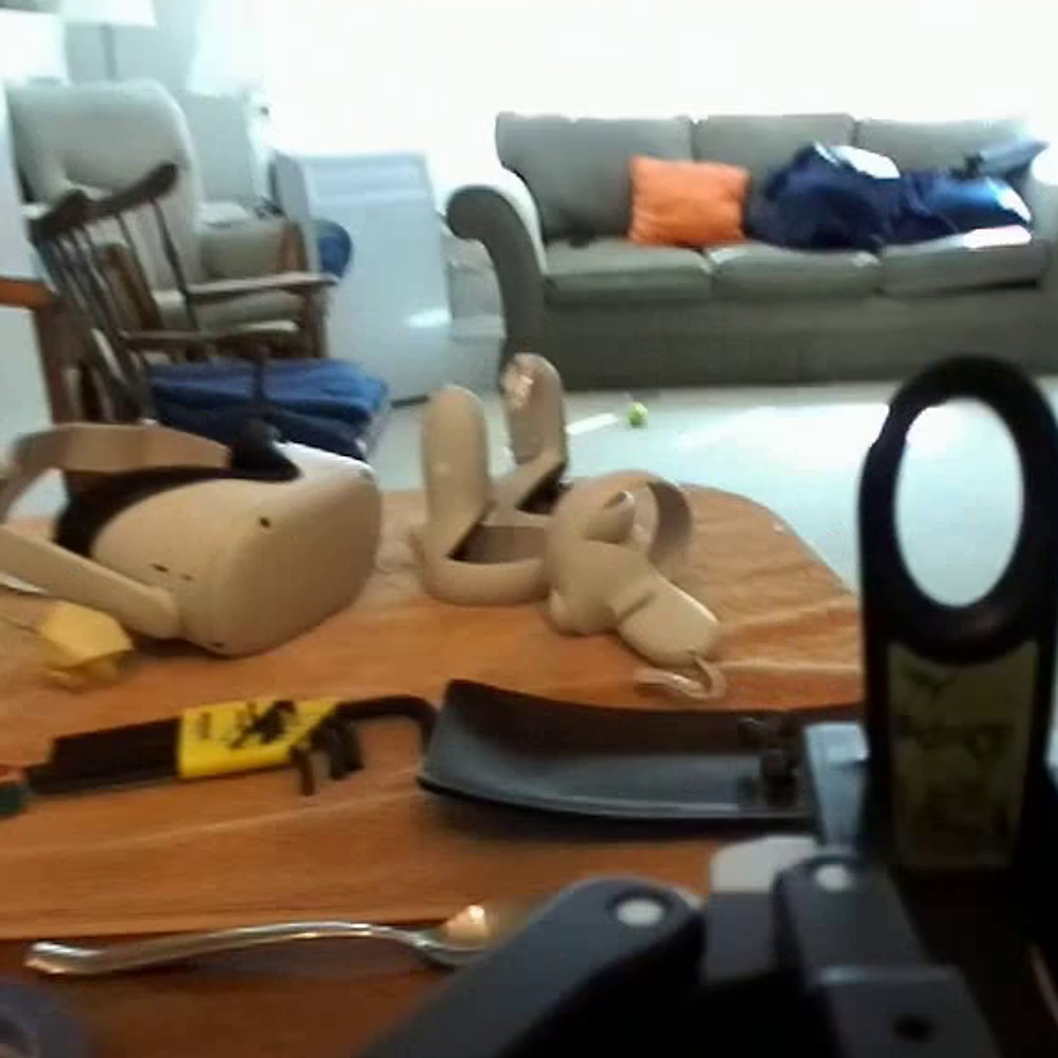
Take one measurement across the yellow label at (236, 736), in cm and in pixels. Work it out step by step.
True span ≈ 6.3 cm
Opposite edges: (177, 744), (319, 726)
Span in pixels = √((319 − 177)² + (744 − 726)²) = 143 px
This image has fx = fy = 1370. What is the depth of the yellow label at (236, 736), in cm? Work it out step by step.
Distance from the camera = focal length × true span / span in pixels = 1370 × 6.3 / 143 = 60.4 cm
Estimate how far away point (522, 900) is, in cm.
51.9
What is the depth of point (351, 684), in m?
0.716
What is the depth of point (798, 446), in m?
4.002
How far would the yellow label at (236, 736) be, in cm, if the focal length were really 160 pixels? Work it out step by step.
Distance from the camera = focal length × true span / span in pixels = 160 × 6.3 / 143 = 7.0 cm
